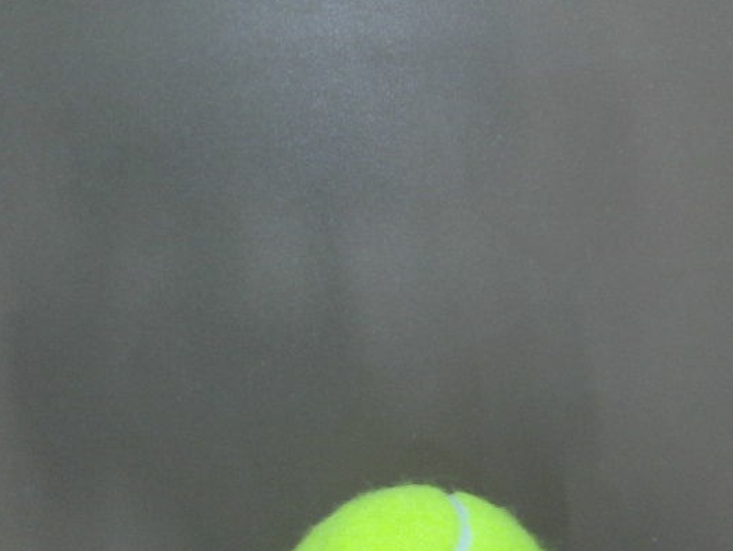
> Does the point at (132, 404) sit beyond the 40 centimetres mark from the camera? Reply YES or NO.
NO
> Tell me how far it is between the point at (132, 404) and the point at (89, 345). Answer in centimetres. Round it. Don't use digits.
two centimetres
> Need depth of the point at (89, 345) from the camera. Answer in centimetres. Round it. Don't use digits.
nineteen centimetres
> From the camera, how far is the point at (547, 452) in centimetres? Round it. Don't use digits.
nineteen centimetres
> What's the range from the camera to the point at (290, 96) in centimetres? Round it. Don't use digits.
twenty-one centimetres
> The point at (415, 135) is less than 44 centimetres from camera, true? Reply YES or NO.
YES
